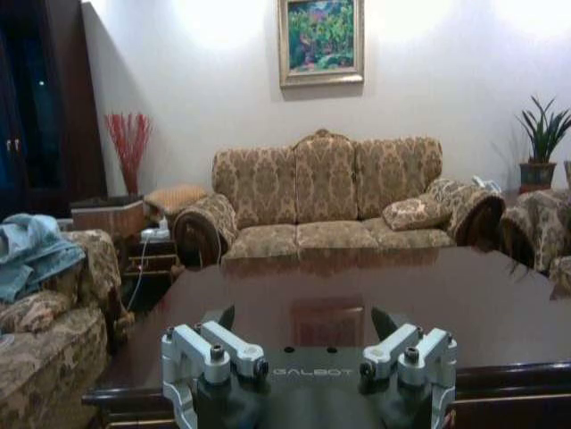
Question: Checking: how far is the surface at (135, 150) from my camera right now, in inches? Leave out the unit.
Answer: 108.6

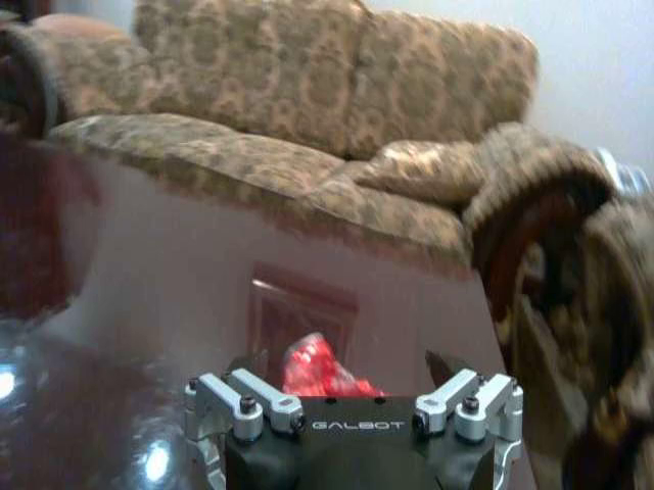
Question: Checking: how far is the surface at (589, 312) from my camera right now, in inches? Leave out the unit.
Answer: 34.9

